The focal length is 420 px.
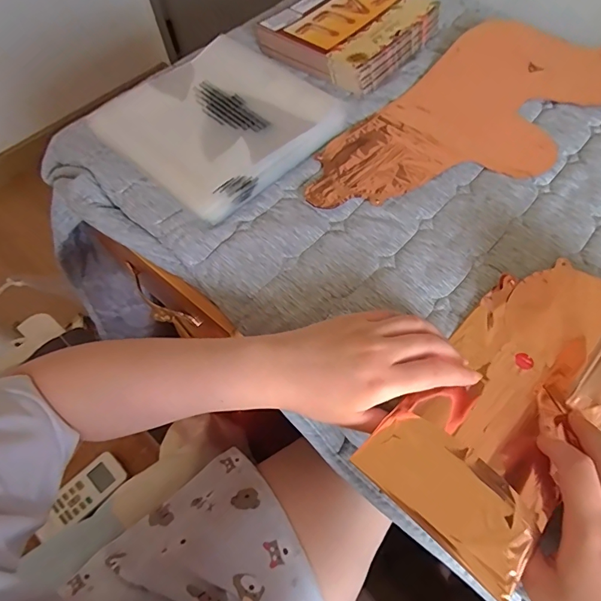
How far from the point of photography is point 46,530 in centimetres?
61.1

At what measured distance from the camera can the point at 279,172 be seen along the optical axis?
0.465 metres

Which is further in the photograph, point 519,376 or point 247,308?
point 247,308

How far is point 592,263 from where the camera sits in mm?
387

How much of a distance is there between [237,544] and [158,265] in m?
0.303

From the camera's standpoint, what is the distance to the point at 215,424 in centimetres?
69.6

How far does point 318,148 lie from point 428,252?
181mm

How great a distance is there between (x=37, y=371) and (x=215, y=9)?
5.113 ft

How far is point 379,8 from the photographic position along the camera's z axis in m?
0.576

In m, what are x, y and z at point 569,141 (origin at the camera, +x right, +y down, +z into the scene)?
(0.314, -0.185, 0.470)

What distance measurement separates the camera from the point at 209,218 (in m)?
0.438

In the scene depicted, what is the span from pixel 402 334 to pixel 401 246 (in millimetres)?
123

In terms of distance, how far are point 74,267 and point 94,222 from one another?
8.32 inches

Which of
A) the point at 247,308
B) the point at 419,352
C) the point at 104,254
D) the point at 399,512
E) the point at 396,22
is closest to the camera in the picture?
the point at 419,352

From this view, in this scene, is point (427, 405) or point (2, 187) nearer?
point (427, 405)

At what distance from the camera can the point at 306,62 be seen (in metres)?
0.552

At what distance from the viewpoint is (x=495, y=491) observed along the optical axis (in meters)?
0.279

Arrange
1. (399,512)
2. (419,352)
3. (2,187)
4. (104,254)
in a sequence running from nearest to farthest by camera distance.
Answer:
(419,352)
(399,512)
(104,254)
(2,187)

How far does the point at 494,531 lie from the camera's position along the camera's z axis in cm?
26.3

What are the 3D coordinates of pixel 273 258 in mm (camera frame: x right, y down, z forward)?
(-25, -40, 415)

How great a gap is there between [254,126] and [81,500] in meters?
0.559

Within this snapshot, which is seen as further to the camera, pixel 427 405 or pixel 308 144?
pixel 308 144

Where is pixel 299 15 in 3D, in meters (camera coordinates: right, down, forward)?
(0.000, -0.382, 0.575)
